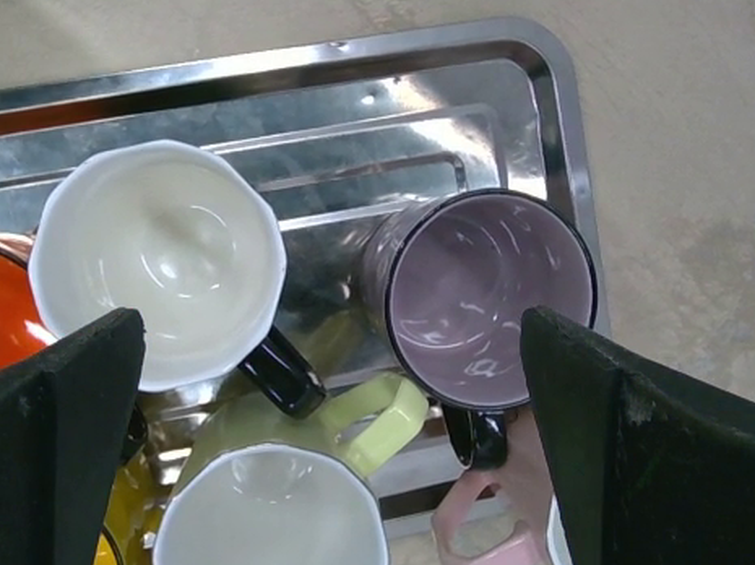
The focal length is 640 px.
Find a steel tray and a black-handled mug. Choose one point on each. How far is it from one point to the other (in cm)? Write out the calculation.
Steel tray: at (544, 96), depth ≈ 33.9 cm
Black-handled mug: at (156, 258), depth ≈ 31.0 cm
Difference in the image plane ≈ 21.6 cm
Depth difference = 33.9 - 31.0 = 2.9 cm
Distance = √(difference in the image plane² + depth difference²) = √(21.6² + 2.9²) = 21.8 cm
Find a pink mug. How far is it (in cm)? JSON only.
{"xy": [505, 562], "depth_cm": 24.7}
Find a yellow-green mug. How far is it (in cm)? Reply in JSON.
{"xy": [276, 544], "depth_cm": 27.7}
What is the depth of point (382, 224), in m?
0.329
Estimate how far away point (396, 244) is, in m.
0.258
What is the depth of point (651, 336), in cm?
36.0
